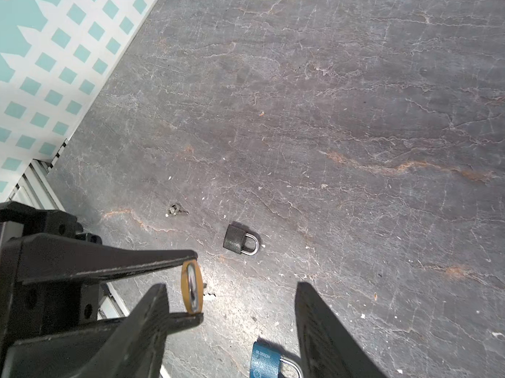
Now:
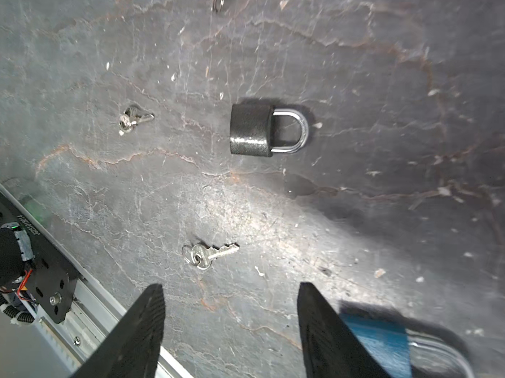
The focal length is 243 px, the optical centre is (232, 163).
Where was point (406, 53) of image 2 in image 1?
[300, 228]
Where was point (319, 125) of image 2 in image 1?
[264, 246]
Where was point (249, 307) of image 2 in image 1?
[213, 332]
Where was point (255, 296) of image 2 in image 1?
[217, 326]
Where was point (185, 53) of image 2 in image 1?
[212, 189]
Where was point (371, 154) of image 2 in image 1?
[282, 266]
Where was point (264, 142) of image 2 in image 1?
[238, 246]
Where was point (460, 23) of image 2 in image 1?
[318, 224]
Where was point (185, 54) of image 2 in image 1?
[212, 190]
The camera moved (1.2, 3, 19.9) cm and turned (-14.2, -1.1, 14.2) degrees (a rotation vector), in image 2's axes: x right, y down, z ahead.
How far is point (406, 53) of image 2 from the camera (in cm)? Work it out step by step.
Same point in image 1: (300, 228)
Lens distortion: small, but non-square pixels can throw off triangulation
Estimated depth ≈ 13.0 cm
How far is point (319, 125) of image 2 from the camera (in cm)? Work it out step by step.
Same point in image 1: (264, 246)
Lens distortion: small, but non-square pixels can throw off triangulation
Estimated depth ≈ 15.1 cm
